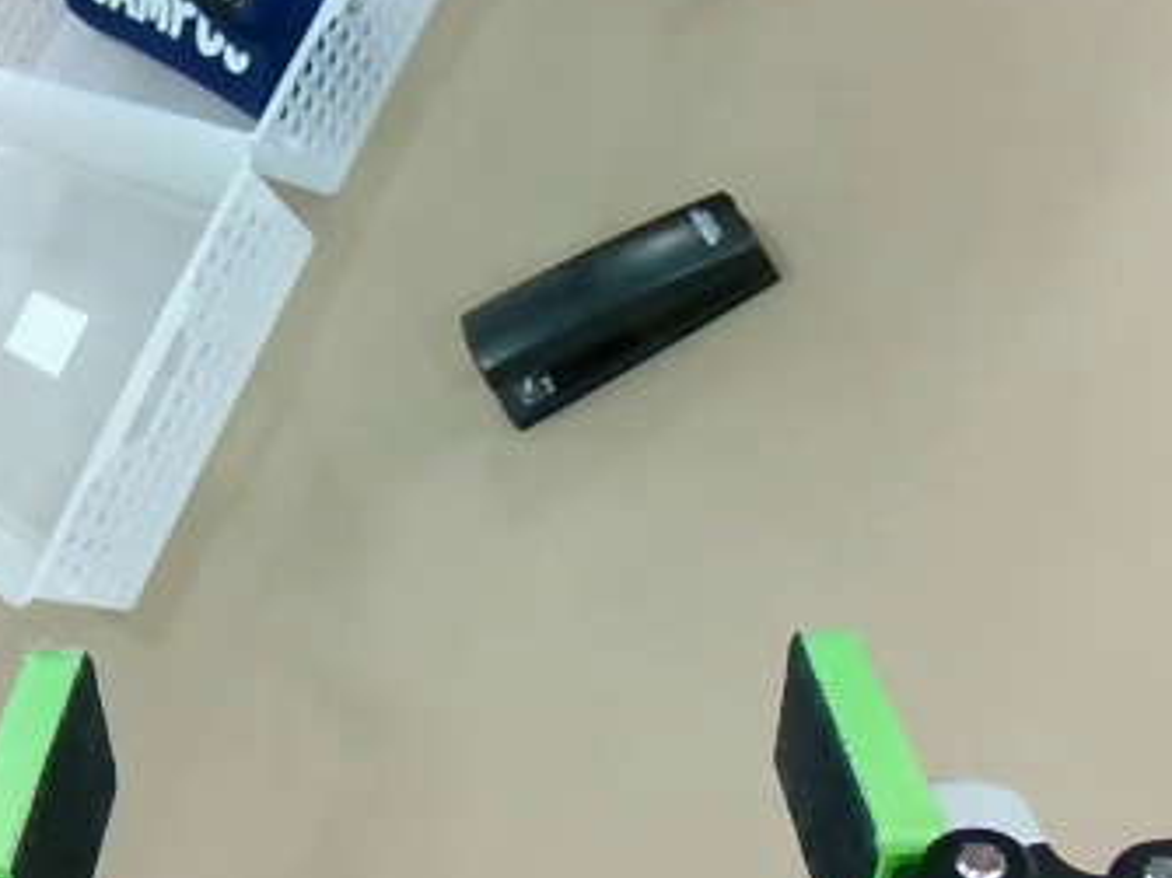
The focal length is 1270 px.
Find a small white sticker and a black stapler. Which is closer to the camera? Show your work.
Small white sticker: pixel (47, 337), depth ≈ 64.6 cm
Black stapler: pixel (599, 313), depth ≈ 45.6 cm
Compare the depths: 45.6 < 64.6
Closer to the camera: black stapler
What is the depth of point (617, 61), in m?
0.544
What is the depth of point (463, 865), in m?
0.442
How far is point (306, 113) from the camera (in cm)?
54.8
